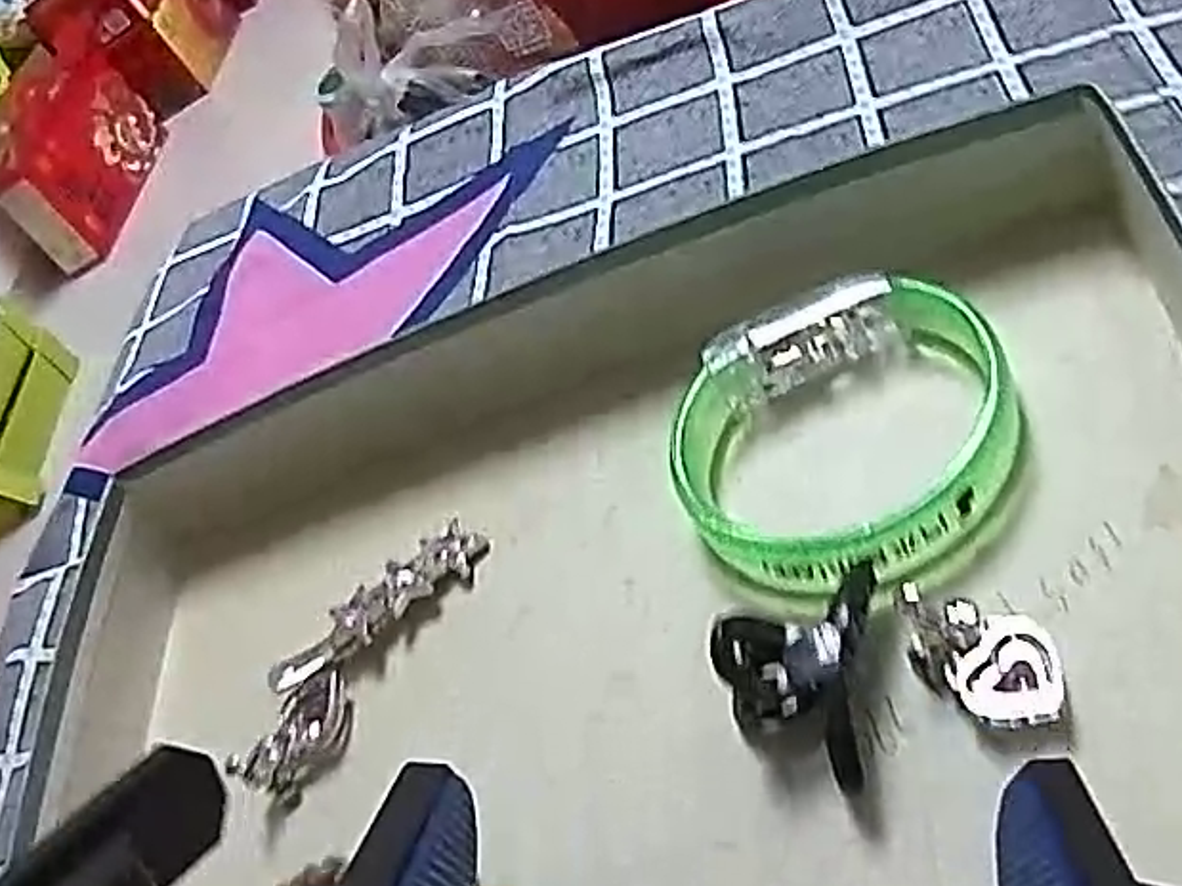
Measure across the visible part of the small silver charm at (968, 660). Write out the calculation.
Physical span ≈ 3.0 cm
Endpoints: (911, 644), (1065, 689)
Span in pixels = sqrt((1065 - 911)^2 + (689 - 644)^2) = 160 px
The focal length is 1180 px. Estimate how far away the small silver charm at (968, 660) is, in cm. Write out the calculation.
Depth = focal length * physical span / span in pixels = 1180 * 3.0 / 160 = 22.1 cm
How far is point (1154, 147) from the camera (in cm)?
27.6
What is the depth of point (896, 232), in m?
0.268
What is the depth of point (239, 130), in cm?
207.3
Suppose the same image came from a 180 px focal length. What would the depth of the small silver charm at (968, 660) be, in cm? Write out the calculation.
Depth = focal length * physical span / span in pixels = 180 * 3.0 / 160 = 3.4 cm
